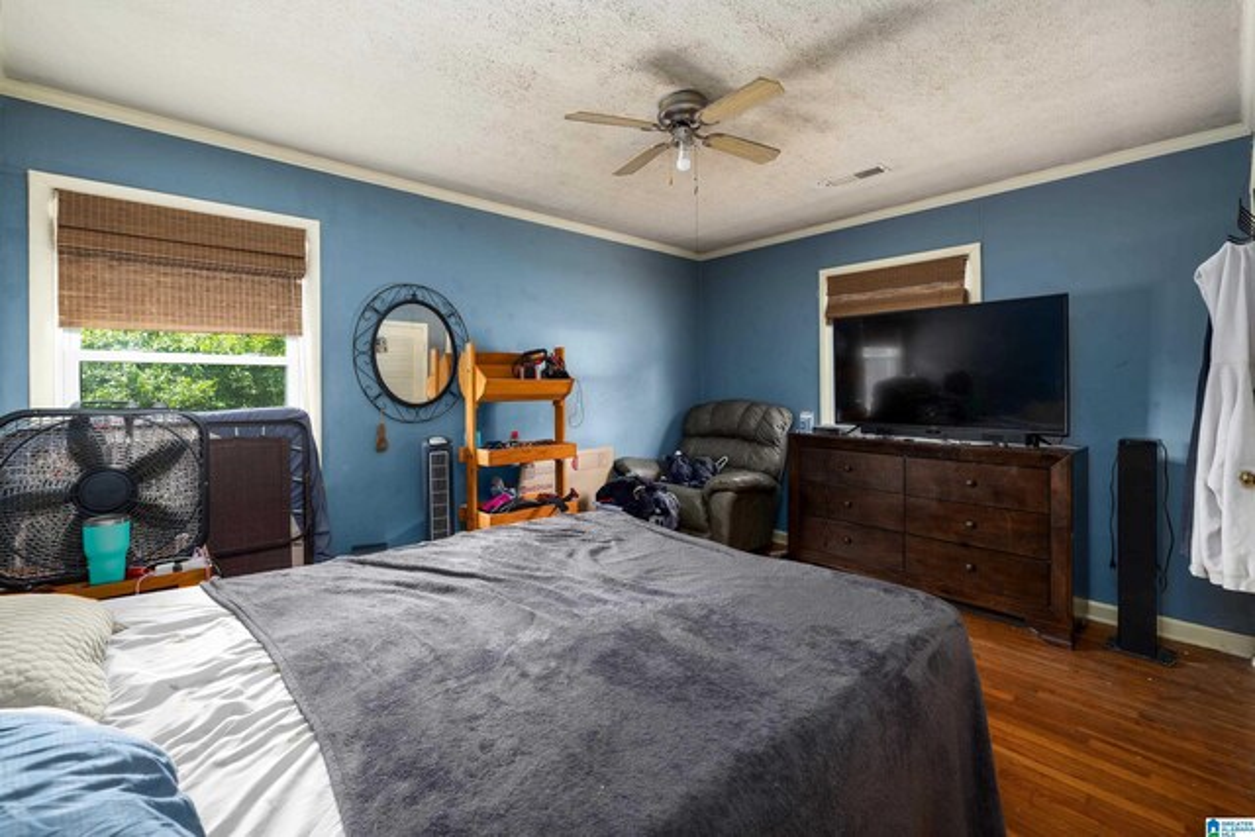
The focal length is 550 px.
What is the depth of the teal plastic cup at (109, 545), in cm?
149.6
